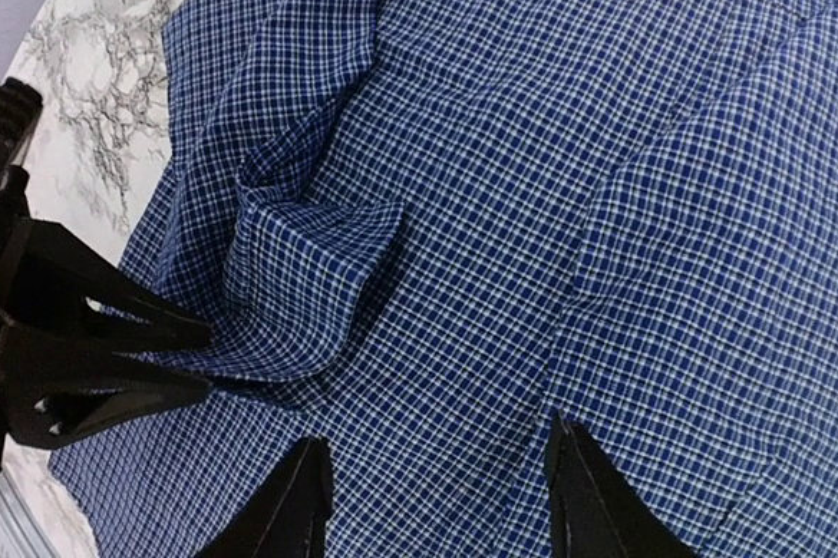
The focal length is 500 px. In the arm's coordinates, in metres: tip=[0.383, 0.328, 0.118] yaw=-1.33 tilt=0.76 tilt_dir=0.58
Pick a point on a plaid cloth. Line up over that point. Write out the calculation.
Plaid cloth: pixel (534, 141)
Where the gripper would land: (500, 400)
Offset right in the image ≈ 0.019 m
Offset up in the image ≈ 0.108 m
Image right, in the arm's axes = (cos(yaw), sin(yaw)) = (cos(-1.33), sin(-1.33)) = (0.238, -0.971)
Image up, in the arm's axes = (-sin(yaw), cos(yaw)) = (0.971, 0.238)
Move = offset right × image right + offset up × image up = 0.019 × (0.238, -0.971) + 0.108 × (0.971, 0.238) = (0.109, 0.007) m
Goal = tip + move = (0.383, 0.328) + (0.109, 0.007) = (0.492, 0.335) m
Length of the move = √(0.109² + 0.007²) = 0.109 m
Lined up to begin with (within 0.02 m)? 0.109 ≥ 0.02, so no
